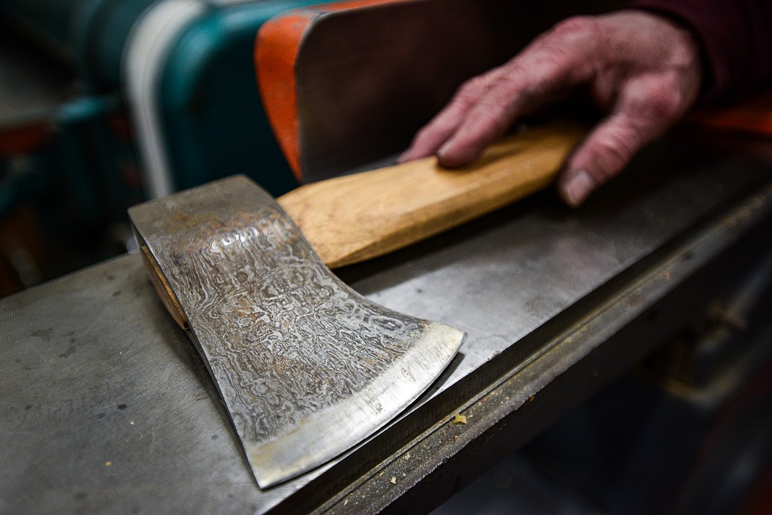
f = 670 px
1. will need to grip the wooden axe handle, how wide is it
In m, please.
0.038
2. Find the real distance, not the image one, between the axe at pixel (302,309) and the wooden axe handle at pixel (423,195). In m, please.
0.095
